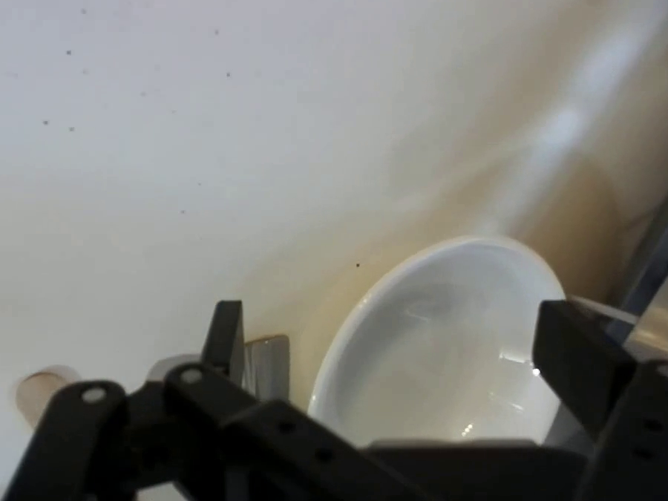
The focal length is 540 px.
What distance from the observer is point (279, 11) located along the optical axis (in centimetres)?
18.5

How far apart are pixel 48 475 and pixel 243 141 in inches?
5.14

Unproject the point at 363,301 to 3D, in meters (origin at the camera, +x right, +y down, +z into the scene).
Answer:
(0.011, 0.020, 0.213)

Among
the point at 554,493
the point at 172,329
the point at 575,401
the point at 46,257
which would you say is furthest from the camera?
the point at 172,329

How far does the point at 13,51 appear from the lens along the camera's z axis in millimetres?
147

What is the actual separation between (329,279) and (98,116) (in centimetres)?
10.7

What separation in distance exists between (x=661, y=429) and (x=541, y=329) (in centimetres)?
6.7

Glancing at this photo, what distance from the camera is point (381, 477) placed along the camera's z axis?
78mm

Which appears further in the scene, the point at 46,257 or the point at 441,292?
the point at 441,292

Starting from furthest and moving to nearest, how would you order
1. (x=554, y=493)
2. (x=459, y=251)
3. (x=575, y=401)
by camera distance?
(x=459, y=251) → (x=575, y=401) → (x=554, y=493)

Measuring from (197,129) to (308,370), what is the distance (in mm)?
110

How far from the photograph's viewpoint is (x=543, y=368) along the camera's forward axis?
161 mm

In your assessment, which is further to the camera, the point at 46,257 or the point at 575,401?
the point at 46,257

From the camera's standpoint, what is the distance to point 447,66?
228 mm

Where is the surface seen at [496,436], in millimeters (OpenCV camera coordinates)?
(78, 91, 273)

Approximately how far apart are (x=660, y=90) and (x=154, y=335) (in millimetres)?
289

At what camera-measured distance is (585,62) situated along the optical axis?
0.27 meters

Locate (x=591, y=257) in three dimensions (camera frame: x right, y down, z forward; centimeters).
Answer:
(14.1, 0.4, 31.2)

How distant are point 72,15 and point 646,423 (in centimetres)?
17.1

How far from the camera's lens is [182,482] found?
113 millimetres

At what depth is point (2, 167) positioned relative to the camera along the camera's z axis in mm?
152

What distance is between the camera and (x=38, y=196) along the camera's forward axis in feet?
0.52

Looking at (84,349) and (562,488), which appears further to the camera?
(84,349)
